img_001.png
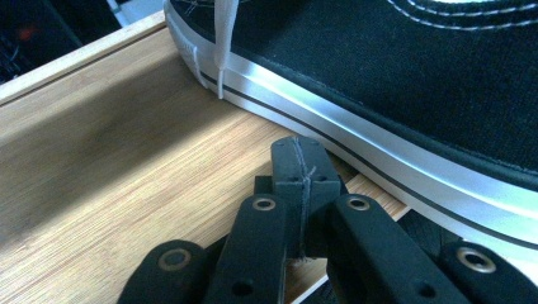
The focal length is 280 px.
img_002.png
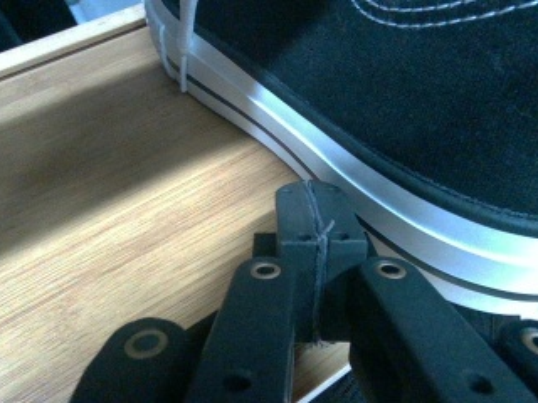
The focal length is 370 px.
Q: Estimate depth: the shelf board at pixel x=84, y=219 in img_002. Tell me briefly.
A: 128 millimeters.
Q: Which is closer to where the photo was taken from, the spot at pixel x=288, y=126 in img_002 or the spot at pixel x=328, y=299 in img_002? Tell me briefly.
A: The spot at pixel x=328, y=299 in img_002 is closer.
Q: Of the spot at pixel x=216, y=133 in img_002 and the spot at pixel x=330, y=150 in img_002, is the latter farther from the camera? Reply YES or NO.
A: NO
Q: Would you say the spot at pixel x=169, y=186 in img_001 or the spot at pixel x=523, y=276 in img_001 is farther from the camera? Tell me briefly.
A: I think the spot at pixel x=169, y=186 in img_001.
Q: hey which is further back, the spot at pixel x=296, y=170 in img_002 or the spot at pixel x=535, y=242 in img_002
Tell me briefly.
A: The spot at pixel x=296, y=170 in img_002 lies farther out.
